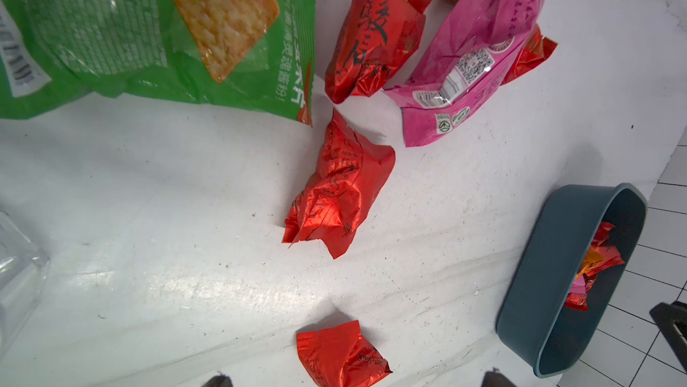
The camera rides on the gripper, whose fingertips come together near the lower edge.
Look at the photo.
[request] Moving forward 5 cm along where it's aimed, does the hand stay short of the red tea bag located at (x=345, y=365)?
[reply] Yes
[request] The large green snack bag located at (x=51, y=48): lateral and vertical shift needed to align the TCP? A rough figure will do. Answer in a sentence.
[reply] That's 11 cm to the left and 10 cm up.
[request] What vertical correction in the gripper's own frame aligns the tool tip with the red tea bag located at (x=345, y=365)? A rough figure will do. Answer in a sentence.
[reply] The up/down move of the end effector in its own frame that lines it up with the red tea bag located at (x=345, y=365) is 10 cm down.
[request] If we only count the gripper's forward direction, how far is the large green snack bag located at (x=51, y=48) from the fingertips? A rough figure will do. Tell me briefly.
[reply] Roughly 5 cm.
